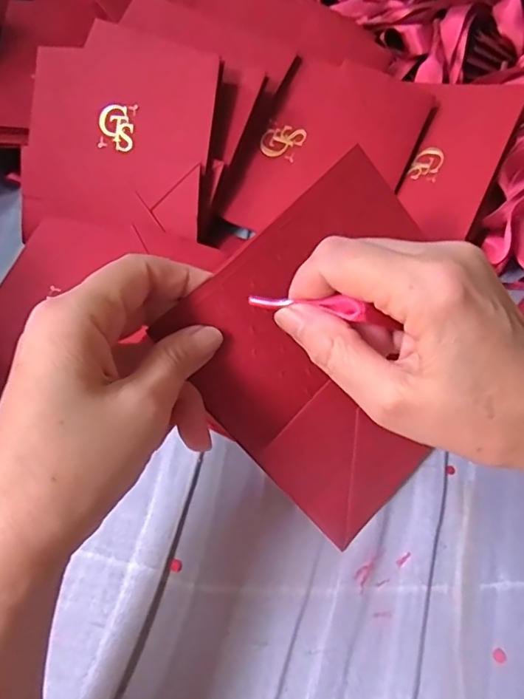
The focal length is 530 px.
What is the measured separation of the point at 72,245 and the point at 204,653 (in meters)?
0.262

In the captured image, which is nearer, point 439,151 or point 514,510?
point 514,510

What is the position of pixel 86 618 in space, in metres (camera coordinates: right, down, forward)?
(-0.080, 0.123, 0.241)

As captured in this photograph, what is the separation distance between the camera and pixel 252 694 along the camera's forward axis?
0.221 m

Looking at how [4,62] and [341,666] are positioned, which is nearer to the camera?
[341,666]

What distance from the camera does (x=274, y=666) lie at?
22.8cm

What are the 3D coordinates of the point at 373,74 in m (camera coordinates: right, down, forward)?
(0.079, -0.196, 0.375)

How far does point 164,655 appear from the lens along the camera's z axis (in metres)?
0.233

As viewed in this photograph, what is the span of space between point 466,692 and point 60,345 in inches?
8.38

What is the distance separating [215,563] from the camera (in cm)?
25.5

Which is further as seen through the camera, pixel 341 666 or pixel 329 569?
pixel 329 569

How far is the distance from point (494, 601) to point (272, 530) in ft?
0.346

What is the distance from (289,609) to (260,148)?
0.299 m

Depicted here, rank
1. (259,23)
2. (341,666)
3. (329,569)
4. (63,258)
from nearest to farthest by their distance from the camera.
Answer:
(341,666)
(329,569)
(63,258)
(259,23)

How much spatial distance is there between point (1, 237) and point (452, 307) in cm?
35.1

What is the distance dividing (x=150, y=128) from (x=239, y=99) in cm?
6.5

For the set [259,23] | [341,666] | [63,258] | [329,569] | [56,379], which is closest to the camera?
[56,379]

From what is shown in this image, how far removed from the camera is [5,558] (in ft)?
0.492

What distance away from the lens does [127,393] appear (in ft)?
0.582

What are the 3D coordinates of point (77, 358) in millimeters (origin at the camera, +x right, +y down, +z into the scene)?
(-60, 3, 170)

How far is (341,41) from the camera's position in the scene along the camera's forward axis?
39.2 cm

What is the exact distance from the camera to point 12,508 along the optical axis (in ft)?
0.506

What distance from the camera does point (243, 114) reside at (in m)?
0.363
